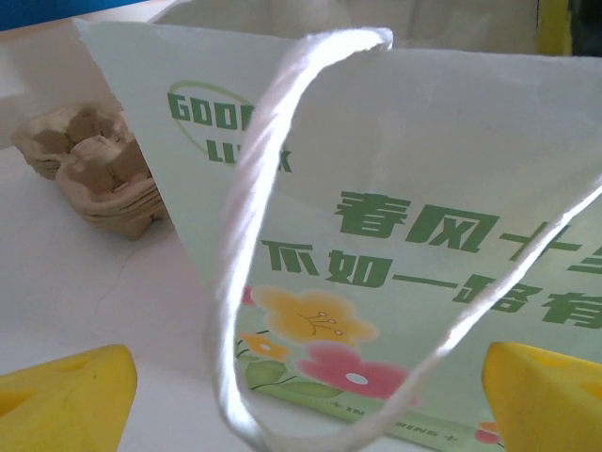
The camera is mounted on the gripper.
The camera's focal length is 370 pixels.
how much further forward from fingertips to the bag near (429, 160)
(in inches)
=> 0.7 in
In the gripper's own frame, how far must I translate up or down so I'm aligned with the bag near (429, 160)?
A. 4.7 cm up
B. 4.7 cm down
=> A. 4.7 cm up
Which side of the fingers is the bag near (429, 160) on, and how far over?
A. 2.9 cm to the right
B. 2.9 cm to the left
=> A. 2.9 cm to the right
